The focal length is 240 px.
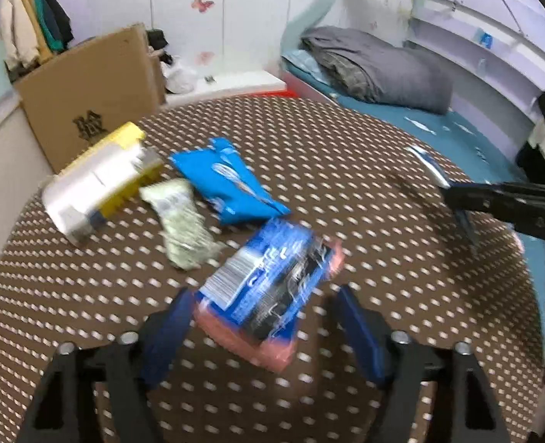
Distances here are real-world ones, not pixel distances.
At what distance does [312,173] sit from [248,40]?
142.1 centimetres

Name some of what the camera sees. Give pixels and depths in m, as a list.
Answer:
- yellow-and-white carton [96, 180]: 0.126 m
- crinkled blue-and-pink wrapper [270, 278]: 0.111 m
- bright blue snack bag [223, 180]: 0.164 m
- brown dotted tablecloth [358, 187]: 0.186 m
- pale green wrapper [181, 222]: 0.141 m

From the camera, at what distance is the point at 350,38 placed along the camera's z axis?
1.029m

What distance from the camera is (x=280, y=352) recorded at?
0.314 ft

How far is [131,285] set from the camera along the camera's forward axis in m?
0.122

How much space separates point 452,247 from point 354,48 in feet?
4.045

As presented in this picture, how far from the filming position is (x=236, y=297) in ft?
0.344

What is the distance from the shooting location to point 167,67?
0.910 meters

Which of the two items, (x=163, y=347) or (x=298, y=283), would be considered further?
(x=298, y=283)

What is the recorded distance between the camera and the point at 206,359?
0.334 ft

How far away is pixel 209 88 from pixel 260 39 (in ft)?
1.661

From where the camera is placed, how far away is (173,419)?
0.257 ft

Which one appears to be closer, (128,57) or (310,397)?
(310,397)

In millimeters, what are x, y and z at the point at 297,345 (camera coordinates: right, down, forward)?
(13, 64, 110)

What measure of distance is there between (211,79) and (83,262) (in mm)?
1348

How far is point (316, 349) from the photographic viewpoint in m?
0.109

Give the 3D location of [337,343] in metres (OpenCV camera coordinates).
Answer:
(0.035, 0.065, 0.111)

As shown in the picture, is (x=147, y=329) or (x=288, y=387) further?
(x=288, y=387)
